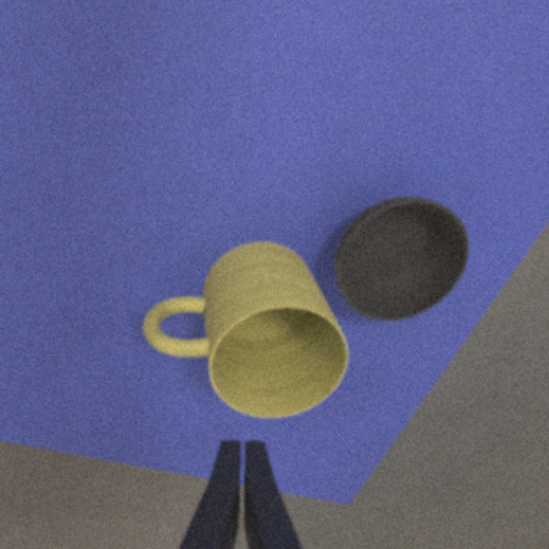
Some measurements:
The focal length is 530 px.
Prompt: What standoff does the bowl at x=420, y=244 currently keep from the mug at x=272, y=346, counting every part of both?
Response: ~1.0 centimetres

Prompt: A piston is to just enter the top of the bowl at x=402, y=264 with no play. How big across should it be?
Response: ~7.8 centimetres

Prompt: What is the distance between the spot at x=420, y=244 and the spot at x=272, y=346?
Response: ~11.9 centimetres

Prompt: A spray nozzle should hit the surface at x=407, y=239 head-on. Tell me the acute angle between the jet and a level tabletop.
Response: ~90 deg

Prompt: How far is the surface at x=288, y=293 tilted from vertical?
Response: ~1 deg

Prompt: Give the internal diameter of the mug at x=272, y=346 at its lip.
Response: ~7.5 centimetres

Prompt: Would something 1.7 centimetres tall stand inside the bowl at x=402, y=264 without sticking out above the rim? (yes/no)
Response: yes

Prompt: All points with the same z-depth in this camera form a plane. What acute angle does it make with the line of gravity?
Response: ~60 deg

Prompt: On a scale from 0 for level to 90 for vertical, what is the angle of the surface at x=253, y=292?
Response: ~89 deg

